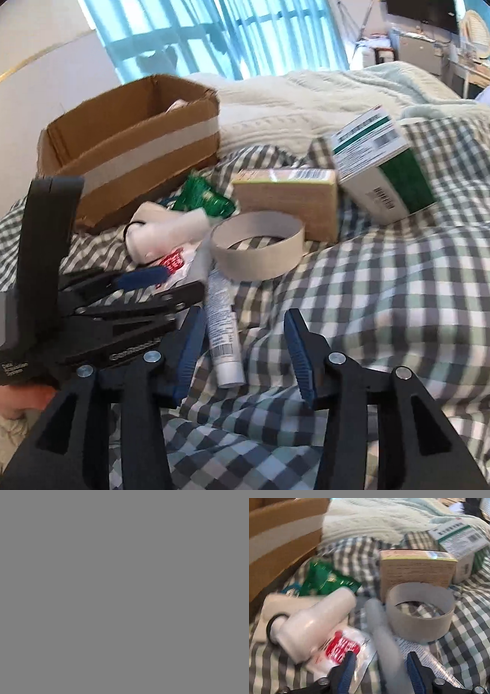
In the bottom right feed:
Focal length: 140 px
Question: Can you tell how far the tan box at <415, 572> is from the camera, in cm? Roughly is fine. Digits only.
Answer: 17

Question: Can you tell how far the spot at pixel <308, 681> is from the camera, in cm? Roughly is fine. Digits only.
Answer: 11

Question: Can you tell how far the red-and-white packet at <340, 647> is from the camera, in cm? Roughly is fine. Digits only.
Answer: 13

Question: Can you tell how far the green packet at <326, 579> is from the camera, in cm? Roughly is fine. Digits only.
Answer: 19

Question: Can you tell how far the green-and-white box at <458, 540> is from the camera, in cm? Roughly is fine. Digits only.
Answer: 17

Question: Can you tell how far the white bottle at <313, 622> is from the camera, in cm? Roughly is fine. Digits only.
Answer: 12

